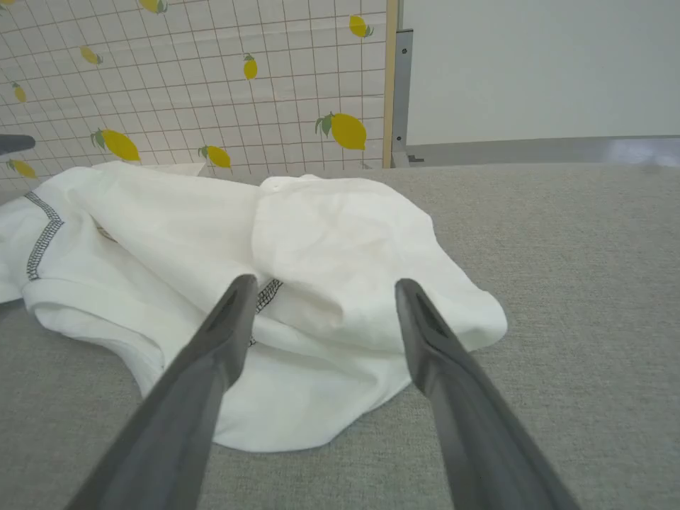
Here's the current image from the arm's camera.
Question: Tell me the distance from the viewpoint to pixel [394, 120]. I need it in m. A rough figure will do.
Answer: 0.97 m

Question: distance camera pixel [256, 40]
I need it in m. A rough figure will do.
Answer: 0.70 m

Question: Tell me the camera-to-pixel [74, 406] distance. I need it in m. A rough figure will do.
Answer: 0.17 m

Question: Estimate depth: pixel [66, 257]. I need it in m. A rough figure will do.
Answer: 0.22 m

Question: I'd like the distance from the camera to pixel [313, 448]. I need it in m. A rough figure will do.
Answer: 0.15 m

